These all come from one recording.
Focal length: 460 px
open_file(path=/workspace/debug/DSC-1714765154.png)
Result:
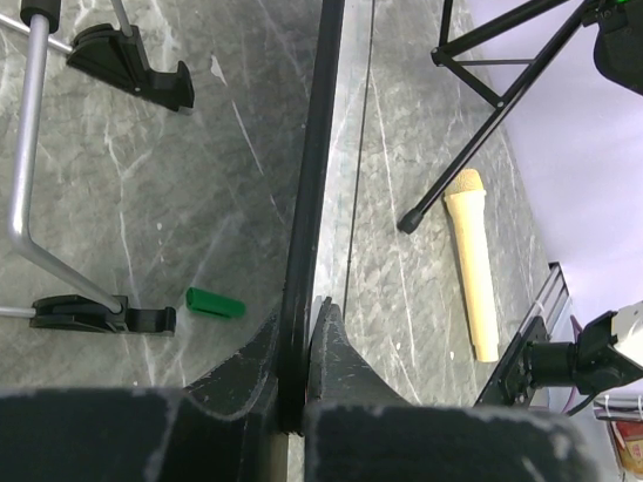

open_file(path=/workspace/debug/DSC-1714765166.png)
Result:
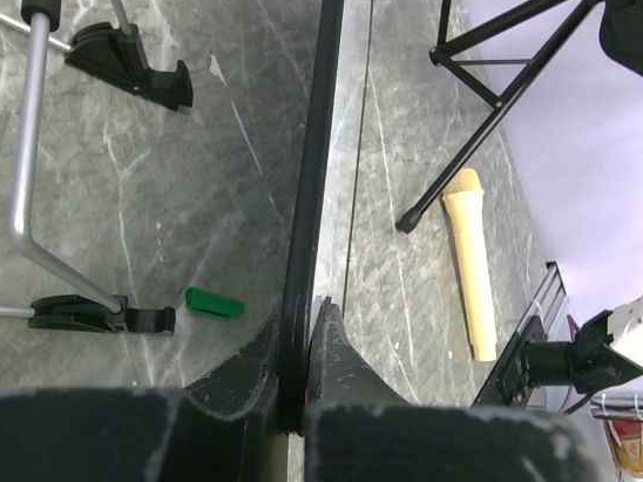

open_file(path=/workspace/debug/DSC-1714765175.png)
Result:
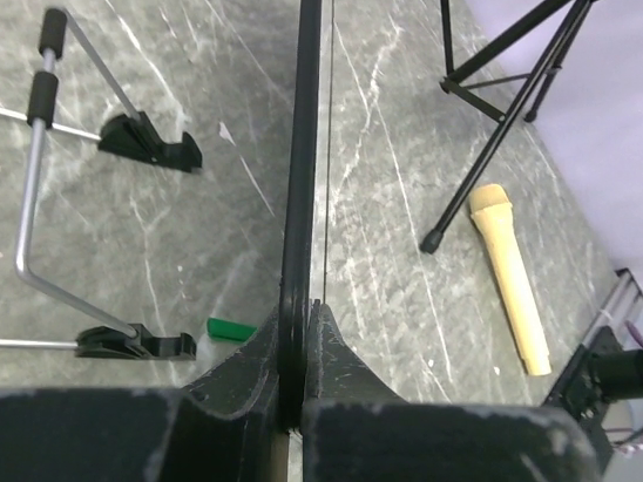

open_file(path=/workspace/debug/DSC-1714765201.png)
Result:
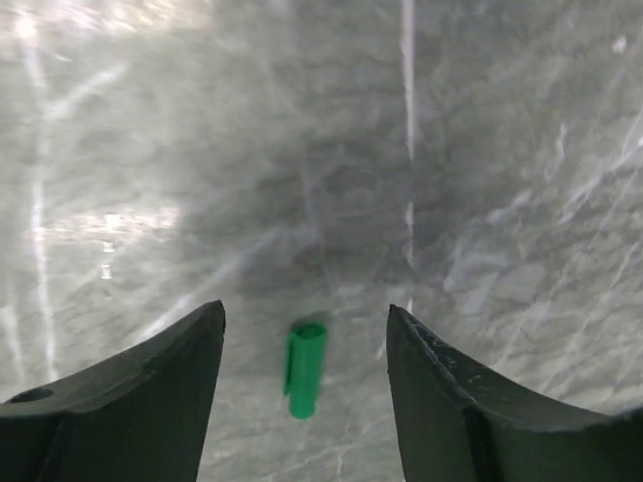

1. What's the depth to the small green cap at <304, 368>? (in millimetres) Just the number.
177
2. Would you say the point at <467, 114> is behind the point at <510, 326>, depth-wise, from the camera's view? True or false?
False.
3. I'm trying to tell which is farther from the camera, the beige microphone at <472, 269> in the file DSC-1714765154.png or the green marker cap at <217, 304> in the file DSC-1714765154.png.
beige microphone
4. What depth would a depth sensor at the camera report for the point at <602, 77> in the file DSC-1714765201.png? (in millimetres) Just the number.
152
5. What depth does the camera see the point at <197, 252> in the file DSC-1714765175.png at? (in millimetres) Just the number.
353
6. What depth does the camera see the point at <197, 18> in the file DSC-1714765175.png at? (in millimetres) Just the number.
438
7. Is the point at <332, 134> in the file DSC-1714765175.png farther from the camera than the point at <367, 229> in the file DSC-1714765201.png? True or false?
True.
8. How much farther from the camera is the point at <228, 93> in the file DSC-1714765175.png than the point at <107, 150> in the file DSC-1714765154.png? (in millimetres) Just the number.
153
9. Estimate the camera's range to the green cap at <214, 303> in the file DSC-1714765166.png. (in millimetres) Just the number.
300
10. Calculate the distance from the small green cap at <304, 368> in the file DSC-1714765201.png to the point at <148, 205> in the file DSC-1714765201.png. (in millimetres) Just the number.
83
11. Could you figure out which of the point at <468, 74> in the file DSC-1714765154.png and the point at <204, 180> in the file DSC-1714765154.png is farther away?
point at <468, 74> in the file DSC-1714765154.png
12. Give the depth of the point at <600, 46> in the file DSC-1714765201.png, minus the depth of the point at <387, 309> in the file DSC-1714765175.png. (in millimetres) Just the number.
-299
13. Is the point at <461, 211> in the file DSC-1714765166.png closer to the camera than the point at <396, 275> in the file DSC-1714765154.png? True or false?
False.
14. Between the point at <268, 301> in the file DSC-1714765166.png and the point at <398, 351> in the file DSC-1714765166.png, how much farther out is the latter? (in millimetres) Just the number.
107
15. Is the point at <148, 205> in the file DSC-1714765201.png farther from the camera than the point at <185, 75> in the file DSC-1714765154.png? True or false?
False.
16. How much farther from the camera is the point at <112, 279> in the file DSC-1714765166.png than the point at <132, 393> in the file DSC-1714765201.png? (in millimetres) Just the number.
182
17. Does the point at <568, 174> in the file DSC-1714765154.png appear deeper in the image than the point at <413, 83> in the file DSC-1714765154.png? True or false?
True.
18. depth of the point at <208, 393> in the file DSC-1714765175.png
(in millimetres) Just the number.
74
